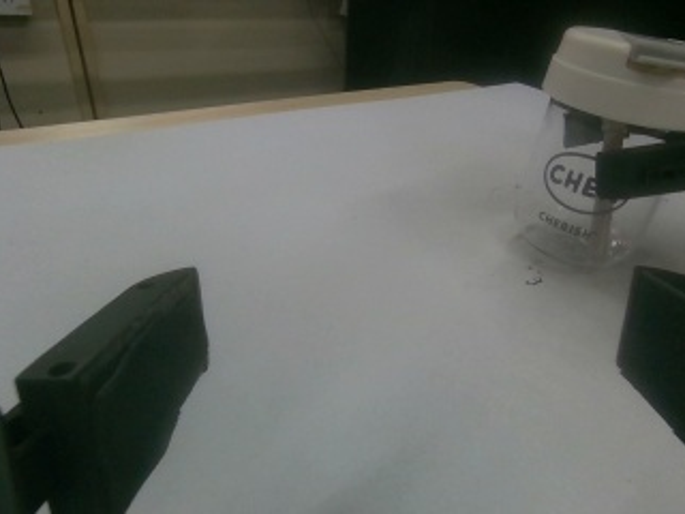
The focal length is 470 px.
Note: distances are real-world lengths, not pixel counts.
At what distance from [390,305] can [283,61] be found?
1650 mm

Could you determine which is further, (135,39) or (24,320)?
(135,39)

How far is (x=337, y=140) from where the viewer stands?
409 mm

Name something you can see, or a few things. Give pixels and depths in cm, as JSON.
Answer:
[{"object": "jar", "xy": [583, 198], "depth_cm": 23.3}]

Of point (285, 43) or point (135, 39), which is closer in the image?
point (135, 39)

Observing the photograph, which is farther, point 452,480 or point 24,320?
point 24,320

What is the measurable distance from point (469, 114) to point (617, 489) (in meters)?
0.432

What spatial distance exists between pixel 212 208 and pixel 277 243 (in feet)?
0.183

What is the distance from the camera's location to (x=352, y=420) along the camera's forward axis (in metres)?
0.173

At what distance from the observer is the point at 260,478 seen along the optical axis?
0.500ft

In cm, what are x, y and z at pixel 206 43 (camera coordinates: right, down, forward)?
(-42.7, -67.2, 148.4)

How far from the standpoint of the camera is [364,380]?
0.190 m

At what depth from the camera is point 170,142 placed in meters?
0.375

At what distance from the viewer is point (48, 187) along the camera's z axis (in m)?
0.304

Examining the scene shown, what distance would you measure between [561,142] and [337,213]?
14.0 centimetres

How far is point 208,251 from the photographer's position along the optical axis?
0.259 meters

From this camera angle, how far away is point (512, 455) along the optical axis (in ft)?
0.541

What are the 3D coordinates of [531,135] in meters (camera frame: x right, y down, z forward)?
(0.195, -0.125, 0.468)
